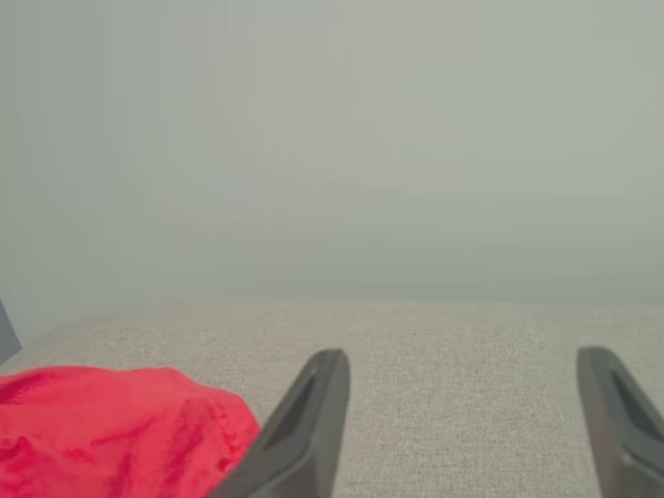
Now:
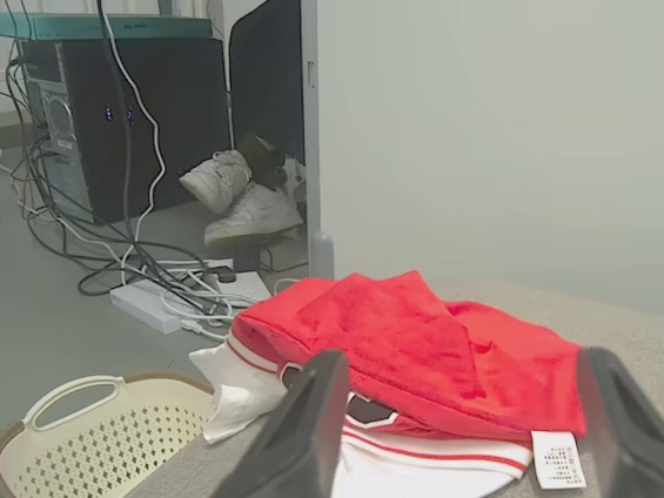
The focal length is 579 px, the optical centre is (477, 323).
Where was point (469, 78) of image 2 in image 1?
[93, 55]
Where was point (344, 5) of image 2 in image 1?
out of view
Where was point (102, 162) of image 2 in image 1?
out of view
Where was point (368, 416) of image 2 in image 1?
out of view
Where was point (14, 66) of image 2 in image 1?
out of view
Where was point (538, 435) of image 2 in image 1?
out of view
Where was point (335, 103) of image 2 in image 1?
out of view
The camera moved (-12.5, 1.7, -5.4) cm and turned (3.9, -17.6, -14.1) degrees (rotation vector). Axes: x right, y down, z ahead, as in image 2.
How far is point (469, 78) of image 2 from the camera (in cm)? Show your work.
Same point in image 1: (93, 55)
Lens distortion: too large to triangulate
Depth by eye: about 78.5 cm
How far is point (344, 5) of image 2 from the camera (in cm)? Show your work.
Same point in image 1: out of view, so can't triangulate
Depth by eye: about 80.5 cm
